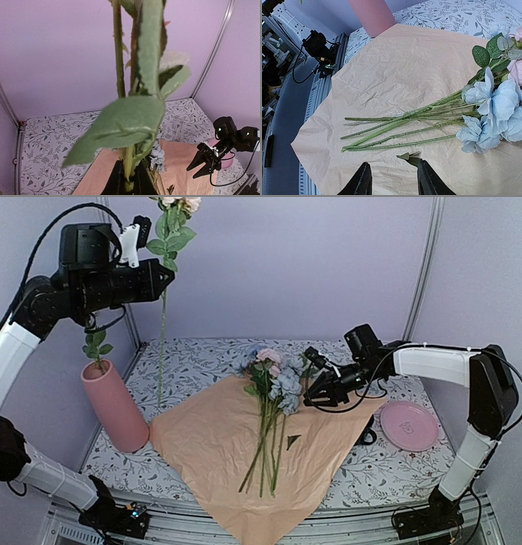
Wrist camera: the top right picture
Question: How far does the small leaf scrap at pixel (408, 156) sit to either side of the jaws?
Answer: Maybe 2.4 cm to the right.

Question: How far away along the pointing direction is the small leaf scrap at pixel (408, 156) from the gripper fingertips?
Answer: The small leaf scrap at pixel (408, 156): 8.6 cm.

